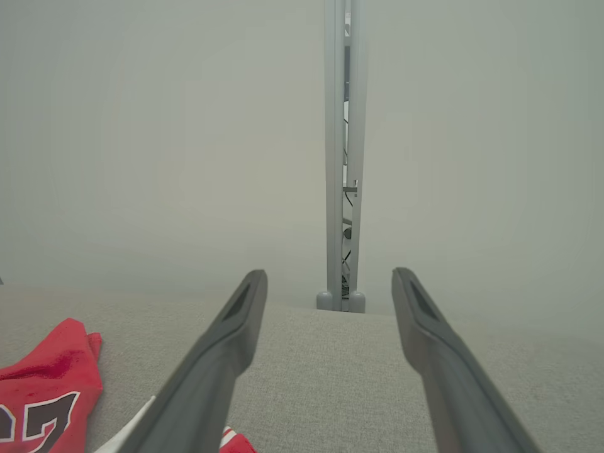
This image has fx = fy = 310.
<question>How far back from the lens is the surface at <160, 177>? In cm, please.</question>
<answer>71.6 cm</answer>
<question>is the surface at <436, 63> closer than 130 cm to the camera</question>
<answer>yep</answer>
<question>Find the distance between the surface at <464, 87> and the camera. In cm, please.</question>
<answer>53.9 cm</answer>
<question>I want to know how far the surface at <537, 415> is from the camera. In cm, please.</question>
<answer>24.1 cm</answer>
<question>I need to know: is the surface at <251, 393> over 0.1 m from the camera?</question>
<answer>yep</answer>
